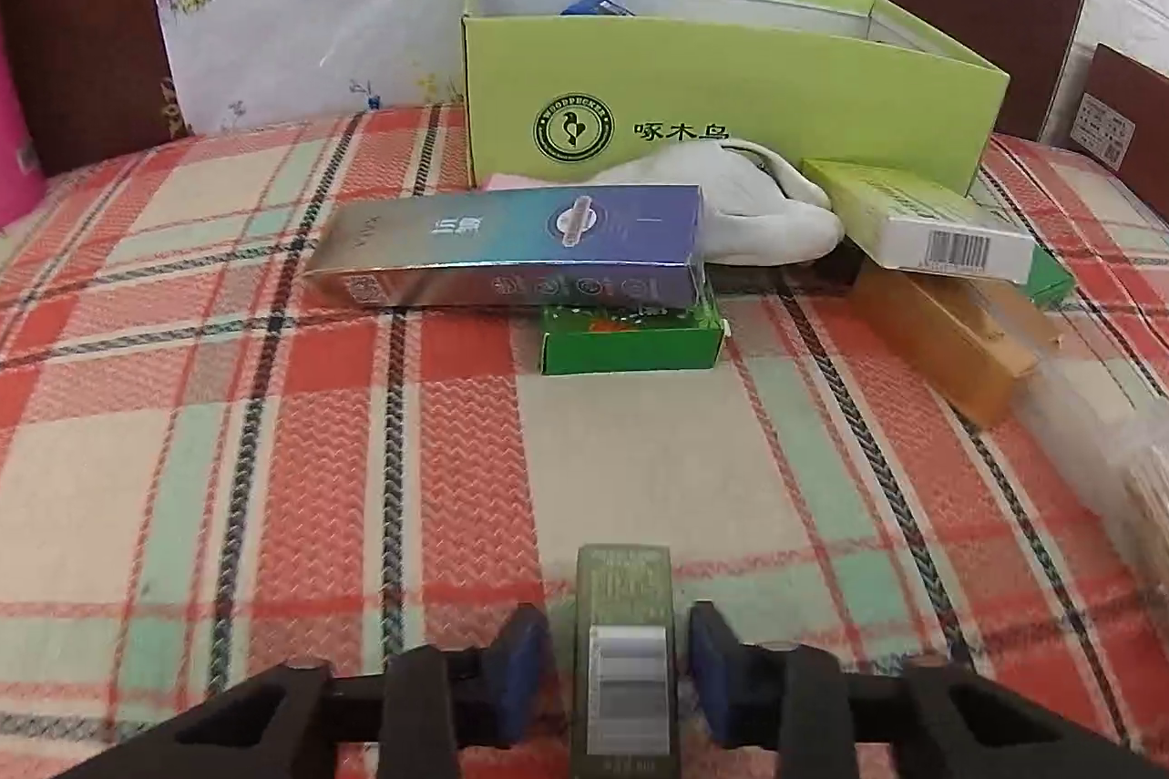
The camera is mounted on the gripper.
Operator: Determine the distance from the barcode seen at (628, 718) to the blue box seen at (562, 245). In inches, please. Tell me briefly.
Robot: About 5.7 inches, straight-line.
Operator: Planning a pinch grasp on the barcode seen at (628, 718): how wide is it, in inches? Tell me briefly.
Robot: 0.6 inches or so.
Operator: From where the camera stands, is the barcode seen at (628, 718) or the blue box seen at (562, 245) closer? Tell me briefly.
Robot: Should be the barcode.
